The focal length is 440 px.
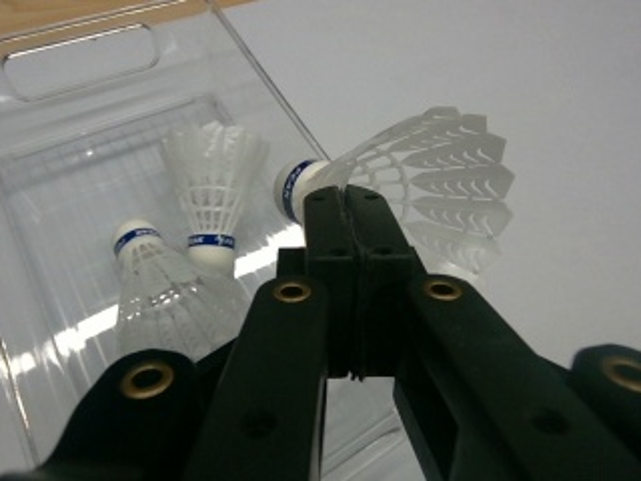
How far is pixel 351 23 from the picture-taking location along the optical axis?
0.393 meters

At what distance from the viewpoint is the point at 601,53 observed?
43.6 centimetres

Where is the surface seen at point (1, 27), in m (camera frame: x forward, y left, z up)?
(0.332, 0.251, 0.167)

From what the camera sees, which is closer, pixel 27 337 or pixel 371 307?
pixel 371 307

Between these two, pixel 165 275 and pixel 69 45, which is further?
pixel 69 45

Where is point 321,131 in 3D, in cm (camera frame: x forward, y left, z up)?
(32.3, 0.0, 8.1)

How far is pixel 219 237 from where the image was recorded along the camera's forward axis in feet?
0.767

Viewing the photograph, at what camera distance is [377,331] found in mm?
88

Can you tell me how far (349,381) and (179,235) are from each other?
0.132m

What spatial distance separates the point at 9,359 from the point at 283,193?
0.173m

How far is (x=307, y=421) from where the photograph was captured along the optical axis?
5.3 centimetres

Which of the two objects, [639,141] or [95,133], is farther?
[639,141]

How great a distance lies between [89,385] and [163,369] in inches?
7.50

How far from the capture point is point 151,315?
0.725 feet

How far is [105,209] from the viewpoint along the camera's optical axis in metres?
0.265

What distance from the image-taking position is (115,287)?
0.243 metres

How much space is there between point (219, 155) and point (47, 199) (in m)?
0.120
